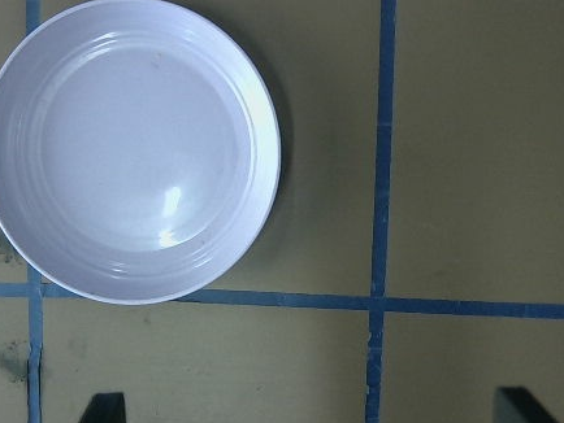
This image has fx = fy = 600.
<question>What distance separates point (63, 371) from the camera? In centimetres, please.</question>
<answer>43.5 cm.</answer>
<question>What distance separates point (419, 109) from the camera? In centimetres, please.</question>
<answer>40.1 cm.</answer>
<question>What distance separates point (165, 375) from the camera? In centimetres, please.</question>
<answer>43.1 cm.</answer>
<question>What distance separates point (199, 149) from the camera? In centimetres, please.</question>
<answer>40.9 cm.</answer>
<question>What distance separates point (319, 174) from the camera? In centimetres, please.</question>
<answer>40.9 cm.</answer>
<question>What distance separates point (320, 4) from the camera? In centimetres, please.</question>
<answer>39.6 cm.</answer>
